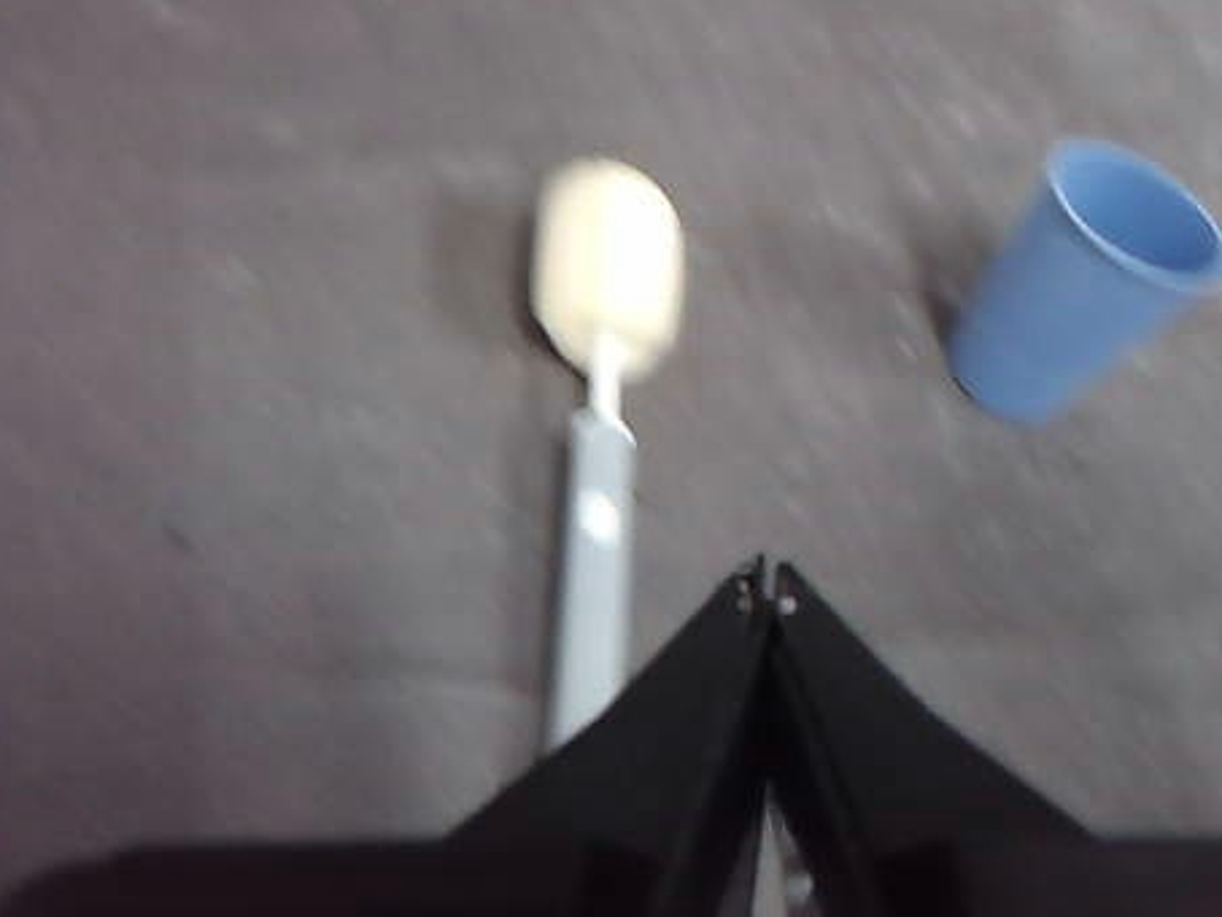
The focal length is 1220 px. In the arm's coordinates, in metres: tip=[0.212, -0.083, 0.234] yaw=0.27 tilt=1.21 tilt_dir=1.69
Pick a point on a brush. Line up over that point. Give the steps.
Brush: pixel (602, 416)
Going straight down, the gripper lands: below the image
Error right in the image ≈ 0.021 m
Error up in the image ≈ 0.221 m
Image right, in the arm's axes = (cos(yaw), sin(yaw)) = (cos(0.27), sin(0.27)) = (0.964, 0.267)
Image up, in the arm's axes = (-sin(yaw), cos(yaw)) = (-0.267, 0.964)
Move = error right × image right + error up × image up = 0.021 × (0.964, 0.267) + 0.221 × (-0.267, 0.964) = (-0.039, 0.219) m
Target = tip + move = (0.212, -0.083) + (-0.039, 0.219) = (0.173, 0.136) m
Distance to move = √((-0.039)² + 0.219²) = 0.222 m
Lined up already (within 0.02 m)? 0.222 ≥ 0.02, so no
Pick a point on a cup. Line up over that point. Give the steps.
Cup: pixel (1088, 276)
Going straight down, the gripper lands: below the image
Error right in the image ≈ 0.186 m
Error up in the image ≈ 0.288 m
Image right, in the arm's axes = (cos(yaw), sin(yaw)) = (cos(0.27), sin(0.27)) = (0.964, 0.267)
Image up, in the arm's axes = (-sin(yaw), cos(yaw)) = (-0.267, 0.964)
Move = error right × image right + error up × image up = 0.186 × (0.964, 0.267) + 0.288 × (-0.267, 0.964) = (0.102, 0.327) m
Target = tip + move = (0.212, -0.083) + (0.102, 0.327) = (0.314, 0.244) m
Distance to move = √(0.102² + 0.327²) = 0.343 m
Lined up already (within 0.02 m)? 0.343 ≥ 0.02, so no
